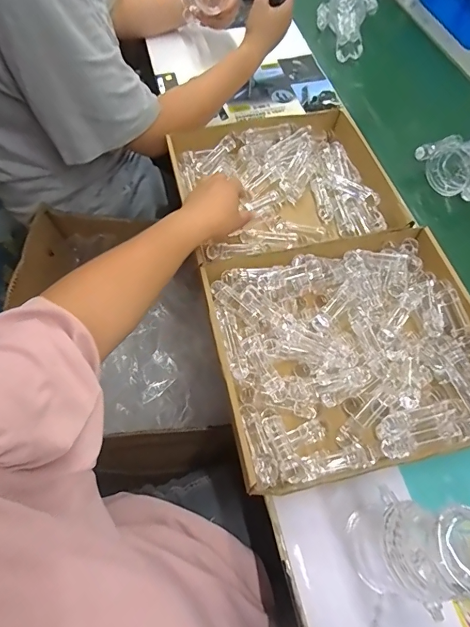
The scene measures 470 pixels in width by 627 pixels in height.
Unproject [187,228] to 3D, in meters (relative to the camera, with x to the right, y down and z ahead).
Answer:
(-0.055, -0.100, 0.470)

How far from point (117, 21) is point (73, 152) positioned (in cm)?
39.8

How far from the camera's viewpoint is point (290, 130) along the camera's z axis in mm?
669

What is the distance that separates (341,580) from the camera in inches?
15.80

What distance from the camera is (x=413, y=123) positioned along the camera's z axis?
78.1cm

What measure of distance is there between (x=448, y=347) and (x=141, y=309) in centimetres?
36.3

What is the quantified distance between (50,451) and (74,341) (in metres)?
0.111

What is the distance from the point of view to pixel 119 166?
81.0 cm

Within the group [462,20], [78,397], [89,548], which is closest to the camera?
[89,548]

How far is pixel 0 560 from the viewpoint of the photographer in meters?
0.220

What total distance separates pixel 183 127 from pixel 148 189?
19.6 centimetres

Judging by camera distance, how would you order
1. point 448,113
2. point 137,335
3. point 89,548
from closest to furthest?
1. point 89,548
2. point 137,335
3. point 448,113

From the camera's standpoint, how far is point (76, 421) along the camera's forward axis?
1.121 feet

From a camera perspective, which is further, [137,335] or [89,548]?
[137,335]

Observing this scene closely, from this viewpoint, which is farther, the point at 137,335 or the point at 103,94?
the point at 137,335

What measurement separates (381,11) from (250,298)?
35.39 inches

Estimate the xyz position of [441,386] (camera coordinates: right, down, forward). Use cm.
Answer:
(24.9, 8.7, 48.4)

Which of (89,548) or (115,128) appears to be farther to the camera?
(115,128)

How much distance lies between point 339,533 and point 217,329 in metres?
0.255

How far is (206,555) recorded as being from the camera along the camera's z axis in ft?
1.557

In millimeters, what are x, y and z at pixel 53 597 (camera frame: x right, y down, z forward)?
(-106, 167, 235)

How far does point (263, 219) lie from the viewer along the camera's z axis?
1.994 ft

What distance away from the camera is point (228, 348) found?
47.6 cm
